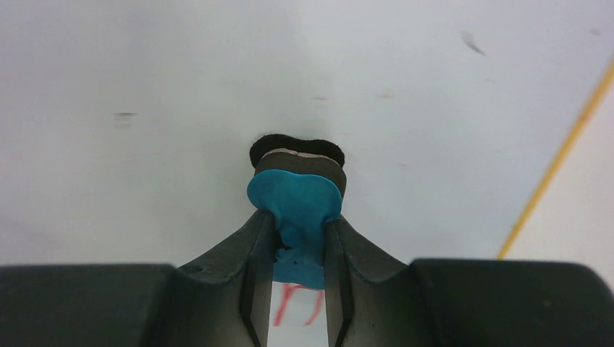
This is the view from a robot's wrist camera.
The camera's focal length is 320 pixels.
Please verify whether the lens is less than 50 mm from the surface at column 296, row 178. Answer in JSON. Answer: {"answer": false}
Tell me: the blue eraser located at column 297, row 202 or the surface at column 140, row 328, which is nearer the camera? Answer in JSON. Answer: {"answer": "surface at column 140, row 328"}
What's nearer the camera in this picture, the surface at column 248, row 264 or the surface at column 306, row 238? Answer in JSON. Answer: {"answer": "surface at column 248, row 264"}
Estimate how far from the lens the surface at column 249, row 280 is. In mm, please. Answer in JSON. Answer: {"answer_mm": 75}
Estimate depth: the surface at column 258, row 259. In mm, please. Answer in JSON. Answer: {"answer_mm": 89}
